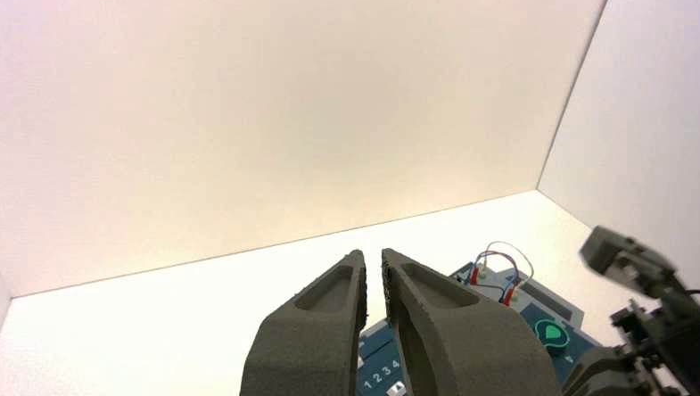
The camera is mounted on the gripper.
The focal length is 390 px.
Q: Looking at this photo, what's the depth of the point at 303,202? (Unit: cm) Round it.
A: 75 cm
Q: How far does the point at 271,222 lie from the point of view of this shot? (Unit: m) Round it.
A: 0.75 m
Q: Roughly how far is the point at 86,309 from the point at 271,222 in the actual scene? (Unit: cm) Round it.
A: 33 cm
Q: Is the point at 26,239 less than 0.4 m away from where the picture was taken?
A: no
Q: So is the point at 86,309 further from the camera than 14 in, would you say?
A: yes
